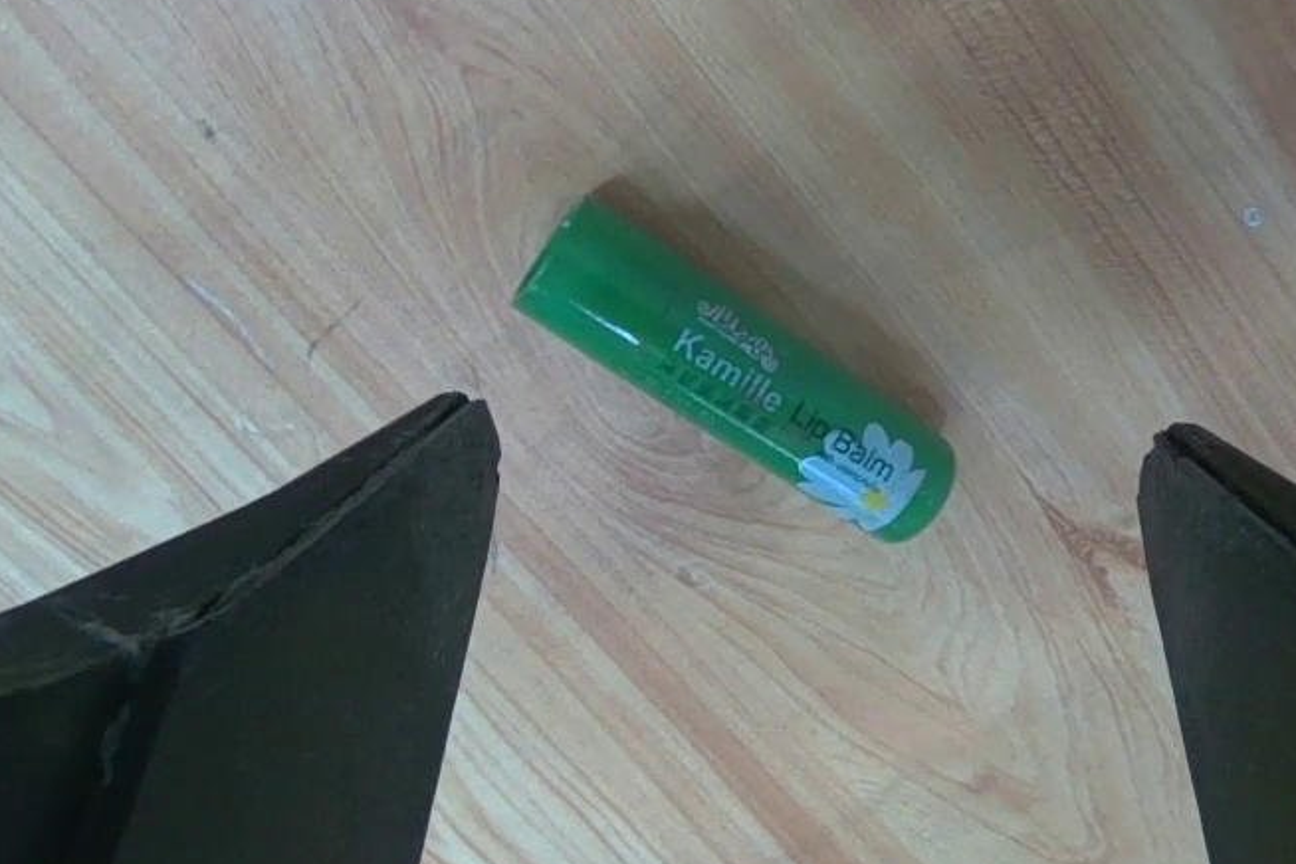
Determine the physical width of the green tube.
around 17 mm

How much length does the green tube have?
around 67 mm

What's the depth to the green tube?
around 171 mm

